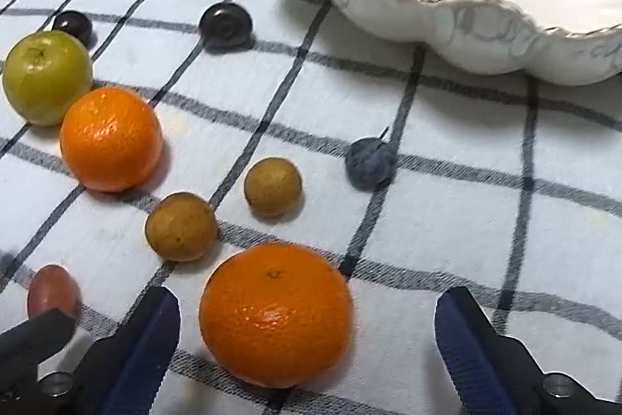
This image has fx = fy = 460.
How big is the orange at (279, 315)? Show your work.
Actual size ≈ 4.6 cm
Edge pixels: (197, 315), (353, 315)
Size in the image = 353 − 197 = 156 px
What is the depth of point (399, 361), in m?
0.14
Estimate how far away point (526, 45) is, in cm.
16.1
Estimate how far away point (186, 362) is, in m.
0.14
